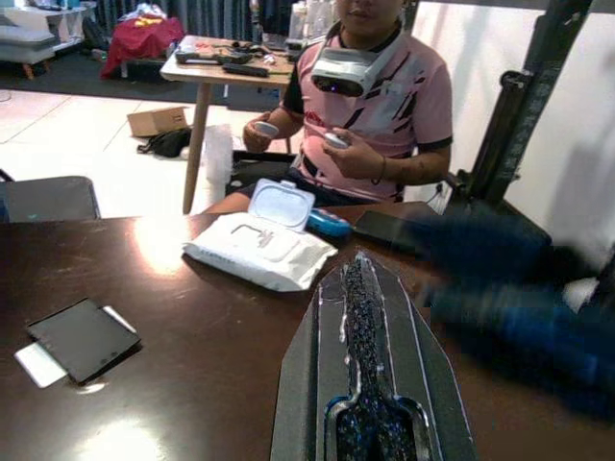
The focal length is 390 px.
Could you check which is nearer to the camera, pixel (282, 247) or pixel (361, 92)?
pixel (282, 247)

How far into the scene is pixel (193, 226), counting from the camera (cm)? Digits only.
51.5

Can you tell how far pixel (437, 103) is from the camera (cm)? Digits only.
88.7

